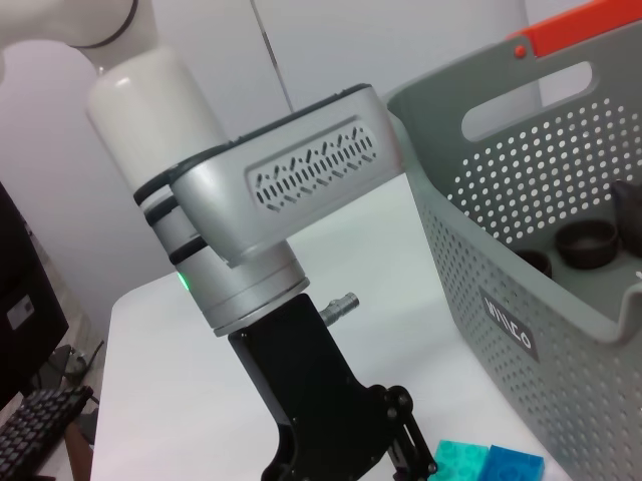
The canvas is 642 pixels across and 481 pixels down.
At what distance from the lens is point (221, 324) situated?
29.2 centimetres

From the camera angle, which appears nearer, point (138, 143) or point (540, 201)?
point (138, 143)

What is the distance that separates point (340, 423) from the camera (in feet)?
1.007

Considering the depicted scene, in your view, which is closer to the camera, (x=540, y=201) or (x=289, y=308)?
(x=289, y=308)

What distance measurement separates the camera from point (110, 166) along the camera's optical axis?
0.788 m

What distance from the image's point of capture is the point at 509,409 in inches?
15.55

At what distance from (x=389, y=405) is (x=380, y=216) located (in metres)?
0.370

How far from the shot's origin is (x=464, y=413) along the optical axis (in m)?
0.405

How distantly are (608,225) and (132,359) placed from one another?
1.467 feet

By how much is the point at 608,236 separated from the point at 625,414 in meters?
0.278

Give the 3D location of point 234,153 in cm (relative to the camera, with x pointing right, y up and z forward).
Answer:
(-4.0, 3.9, 26.3)

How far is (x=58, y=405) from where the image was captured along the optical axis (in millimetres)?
900

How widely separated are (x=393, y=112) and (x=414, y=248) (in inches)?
8.35

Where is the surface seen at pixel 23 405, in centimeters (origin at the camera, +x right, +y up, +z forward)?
(-45.8, -24.6, 92.5)

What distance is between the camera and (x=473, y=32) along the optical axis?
0.771m

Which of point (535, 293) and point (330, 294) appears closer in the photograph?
point (535, 293)

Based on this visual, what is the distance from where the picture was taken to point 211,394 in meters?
0.513
